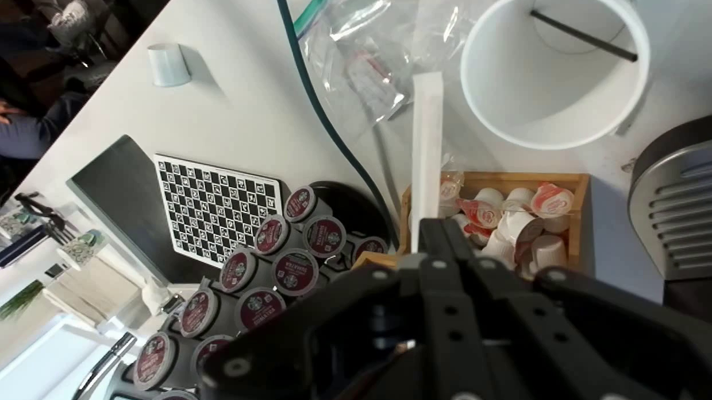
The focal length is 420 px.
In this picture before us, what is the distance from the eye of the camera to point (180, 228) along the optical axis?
0.806 m

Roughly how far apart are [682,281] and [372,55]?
13.03 inches

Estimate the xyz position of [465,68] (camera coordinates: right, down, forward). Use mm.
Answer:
(61, -74, 235)

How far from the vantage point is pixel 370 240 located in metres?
0.519

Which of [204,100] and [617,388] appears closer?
[617,388]

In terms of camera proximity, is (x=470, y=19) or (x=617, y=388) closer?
(x=617, y=388)

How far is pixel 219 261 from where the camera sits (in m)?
0.775

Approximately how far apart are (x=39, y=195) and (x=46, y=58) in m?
1.146

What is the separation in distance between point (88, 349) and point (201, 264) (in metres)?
1.114

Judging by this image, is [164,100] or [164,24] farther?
[164,100]

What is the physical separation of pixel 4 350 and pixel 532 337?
3060 mm

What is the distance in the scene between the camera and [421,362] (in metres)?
0.087

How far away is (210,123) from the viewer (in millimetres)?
627

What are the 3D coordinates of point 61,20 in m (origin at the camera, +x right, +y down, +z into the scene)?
(-1.498, -0.915, 2.174)

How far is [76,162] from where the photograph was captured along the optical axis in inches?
41.84

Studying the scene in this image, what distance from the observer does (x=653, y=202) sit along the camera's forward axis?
0.315 metres

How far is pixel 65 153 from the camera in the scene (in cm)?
106.0
